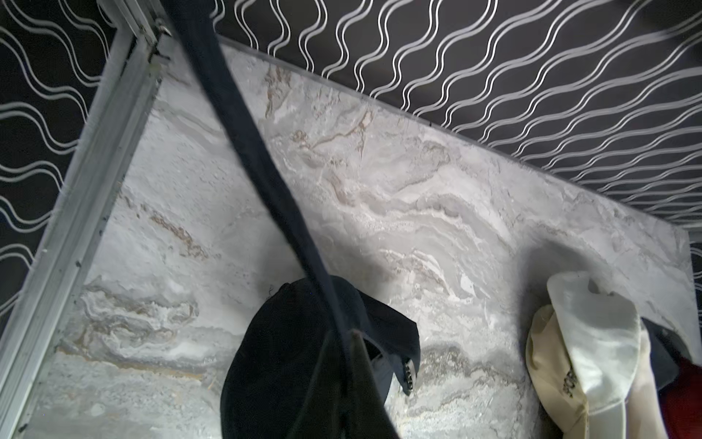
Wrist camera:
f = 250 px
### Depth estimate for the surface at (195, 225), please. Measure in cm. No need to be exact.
28 centimetres

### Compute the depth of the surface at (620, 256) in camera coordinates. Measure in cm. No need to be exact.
49 centimetres

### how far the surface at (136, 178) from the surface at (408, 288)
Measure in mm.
351 millimetres

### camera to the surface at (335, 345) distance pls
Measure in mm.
84 millimetres

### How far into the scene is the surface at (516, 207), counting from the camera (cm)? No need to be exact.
43 centimetres

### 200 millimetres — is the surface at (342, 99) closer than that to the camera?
No

